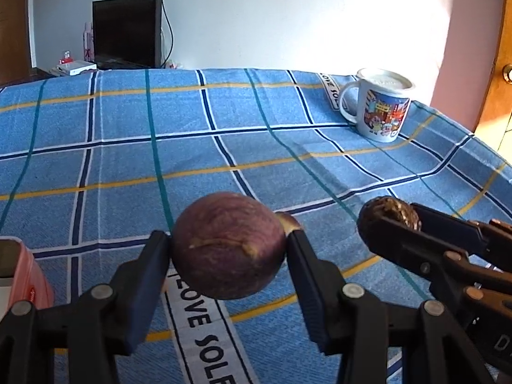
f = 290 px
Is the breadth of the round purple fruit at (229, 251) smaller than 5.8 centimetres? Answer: yes
